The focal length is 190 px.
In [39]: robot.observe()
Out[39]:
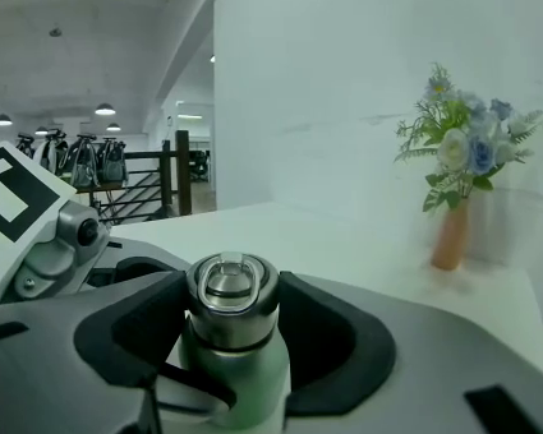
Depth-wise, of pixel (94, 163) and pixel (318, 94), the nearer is pixel (318, 94).
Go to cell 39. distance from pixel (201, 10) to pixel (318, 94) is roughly 1465mm
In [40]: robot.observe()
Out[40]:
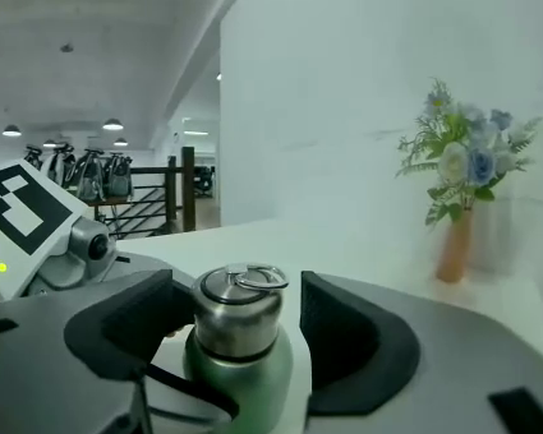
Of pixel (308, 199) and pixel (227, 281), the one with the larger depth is pixel (308, 199).
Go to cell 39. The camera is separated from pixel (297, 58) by 552mm.
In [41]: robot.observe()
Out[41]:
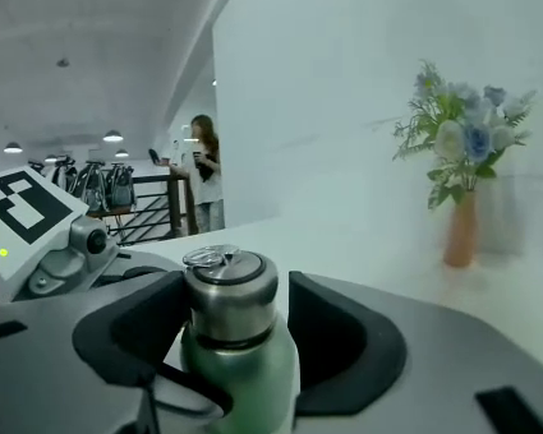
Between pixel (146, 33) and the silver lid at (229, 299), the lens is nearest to the silver lid at (229, 299).
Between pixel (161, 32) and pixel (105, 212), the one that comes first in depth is pixel (105, 212).
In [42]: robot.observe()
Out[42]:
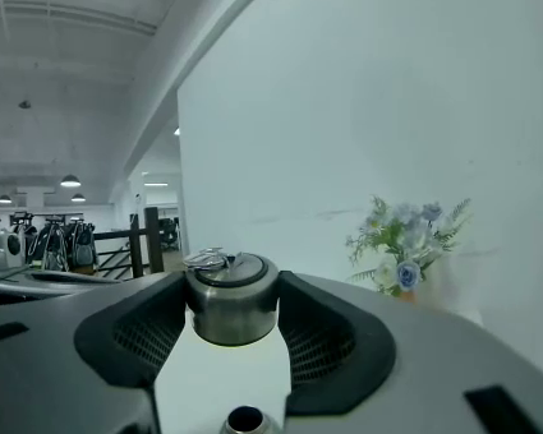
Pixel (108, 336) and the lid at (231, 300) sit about 59mm from each other.
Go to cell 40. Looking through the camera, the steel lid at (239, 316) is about 86mm away.
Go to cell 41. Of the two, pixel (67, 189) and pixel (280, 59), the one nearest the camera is pixel (280, 59).
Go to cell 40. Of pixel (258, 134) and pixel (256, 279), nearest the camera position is pixel (256, 279).
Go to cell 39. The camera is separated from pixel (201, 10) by 928mm.
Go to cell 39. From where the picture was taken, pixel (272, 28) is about 582mm away.
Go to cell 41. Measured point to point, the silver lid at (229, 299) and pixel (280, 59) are 862mm apart.
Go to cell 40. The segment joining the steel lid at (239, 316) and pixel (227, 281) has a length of 17mm.
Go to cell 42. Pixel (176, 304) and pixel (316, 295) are 72mm apart.
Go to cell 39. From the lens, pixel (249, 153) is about 900mm away.
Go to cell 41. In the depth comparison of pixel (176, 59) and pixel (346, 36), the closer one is pixel (346, 36).
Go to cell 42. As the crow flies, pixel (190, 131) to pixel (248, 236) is 851mm.
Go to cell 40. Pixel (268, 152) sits 823mm from the camera.
